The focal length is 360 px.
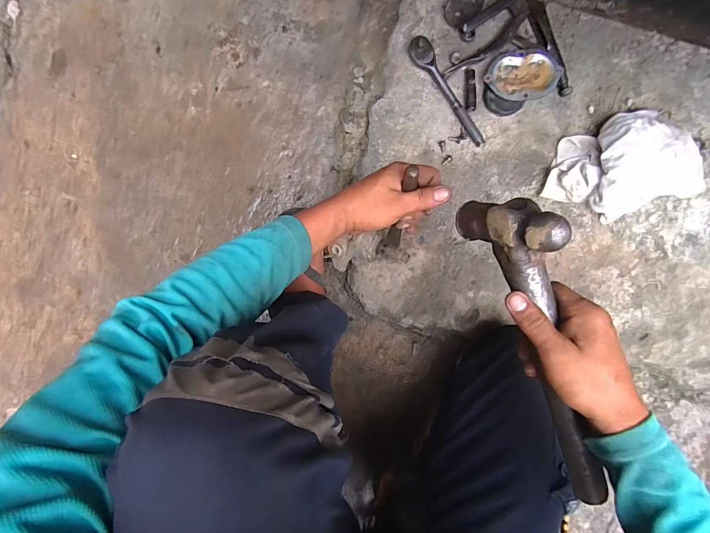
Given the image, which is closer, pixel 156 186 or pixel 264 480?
pixel 264 480

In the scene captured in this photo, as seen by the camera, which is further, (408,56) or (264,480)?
(408,56)

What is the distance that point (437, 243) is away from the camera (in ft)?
1.980

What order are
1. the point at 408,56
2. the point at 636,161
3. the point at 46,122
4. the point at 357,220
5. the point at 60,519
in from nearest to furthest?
the point at 60,519 → the point at 357,220 → the point at 636,161 → the point at 408,56 → the point at 46,122

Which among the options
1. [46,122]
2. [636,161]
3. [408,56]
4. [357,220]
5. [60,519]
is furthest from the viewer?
[46,122]

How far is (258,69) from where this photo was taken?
0.632 meters

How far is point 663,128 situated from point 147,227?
2.793 ft

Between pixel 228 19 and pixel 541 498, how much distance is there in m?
0.856

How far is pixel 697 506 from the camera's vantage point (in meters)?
0.254

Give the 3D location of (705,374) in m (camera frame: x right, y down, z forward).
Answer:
(0.602, 0.185, 0.615)

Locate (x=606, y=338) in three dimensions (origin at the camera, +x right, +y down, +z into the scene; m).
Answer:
(0.207, 0.059, 0.295)

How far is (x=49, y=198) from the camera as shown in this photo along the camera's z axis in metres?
0.658

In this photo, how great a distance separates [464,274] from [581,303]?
0.947ft

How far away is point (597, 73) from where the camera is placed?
0.582 m

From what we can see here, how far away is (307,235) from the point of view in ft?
1.223

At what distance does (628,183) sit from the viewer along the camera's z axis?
1.776 feet

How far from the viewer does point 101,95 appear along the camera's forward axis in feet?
2.110

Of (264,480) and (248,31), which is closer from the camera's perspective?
(264,480)

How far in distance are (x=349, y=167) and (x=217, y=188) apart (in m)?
0.242

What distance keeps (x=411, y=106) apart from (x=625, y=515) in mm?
569

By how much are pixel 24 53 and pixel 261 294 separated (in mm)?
714

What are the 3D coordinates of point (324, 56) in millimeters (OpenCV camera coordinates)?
(-54, -368, 626)

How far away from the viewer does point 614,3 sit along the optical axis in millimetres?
154
